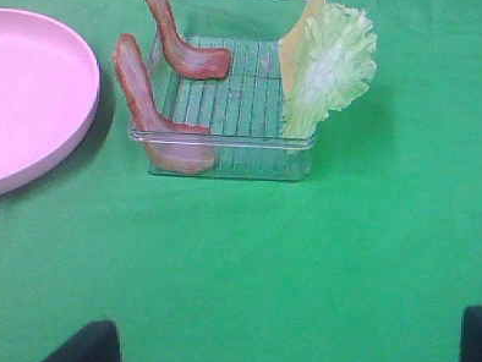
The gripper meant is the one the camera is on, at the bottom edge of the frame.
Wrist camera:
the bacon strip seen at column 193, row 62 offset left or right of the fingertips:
Left by 67 millimeters.
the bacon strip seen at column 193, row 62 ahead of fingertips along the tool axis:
440 millimeters.
